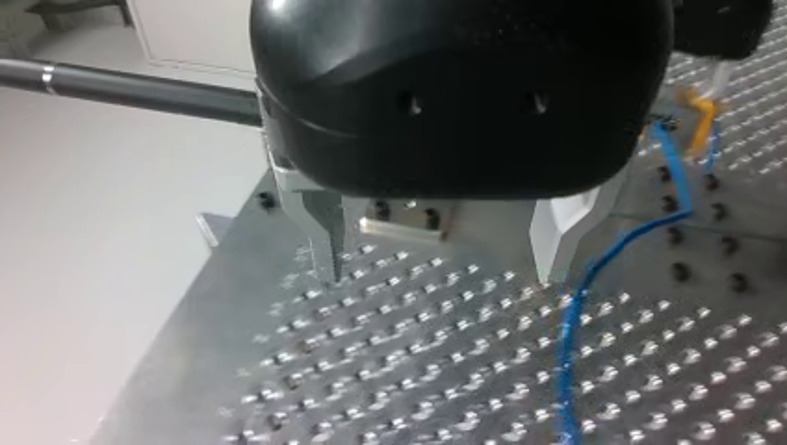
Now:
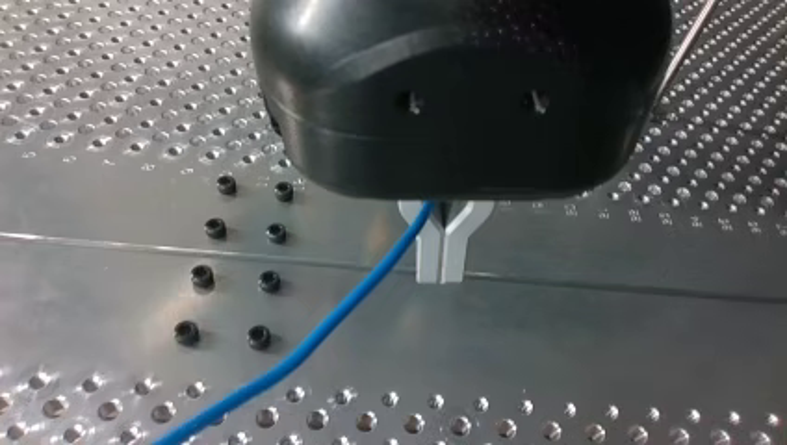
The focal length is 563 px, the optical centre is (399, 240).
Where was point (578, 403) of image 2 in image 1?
out of view
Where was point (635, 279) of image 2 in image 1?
out of view
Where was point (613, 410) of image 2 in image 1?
out of view
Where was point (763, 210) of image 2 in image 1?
out of view
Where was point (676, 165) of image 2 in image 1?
out of view
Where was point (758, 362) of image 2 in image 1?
out of view
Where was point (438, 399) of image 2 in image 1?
out of view
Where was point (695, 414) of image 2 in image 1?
out of view
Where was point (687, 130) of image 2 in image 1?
out of view
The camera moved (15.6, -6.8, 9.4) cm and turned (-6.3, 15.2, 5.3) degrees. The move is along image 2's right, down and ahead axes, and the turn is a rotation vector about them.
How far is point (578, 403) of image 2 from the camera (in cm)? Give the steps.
In image 1: out of view, so can't triangulate
Depth: about 25.4 cm
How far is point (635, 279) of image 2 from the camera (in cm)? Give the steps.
In image 1: out of view, so can't triangulate
Depth: about 30.8 cm
